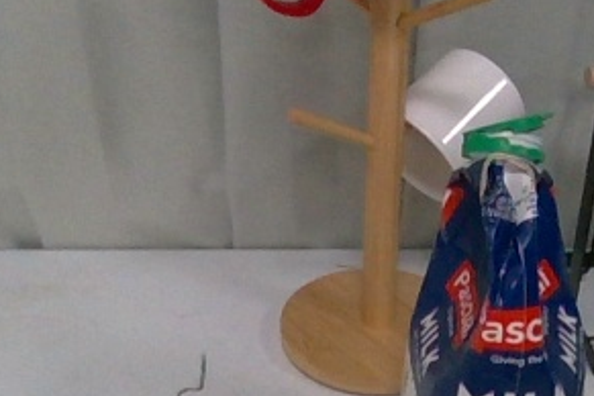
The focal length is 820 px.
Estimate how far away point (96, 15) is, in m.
0.499
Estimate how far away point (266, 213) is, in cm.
59.8
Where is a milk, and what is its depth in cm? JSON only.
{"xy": [497, 384], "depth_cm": 28.4}
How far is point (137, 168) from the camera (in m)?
0.571
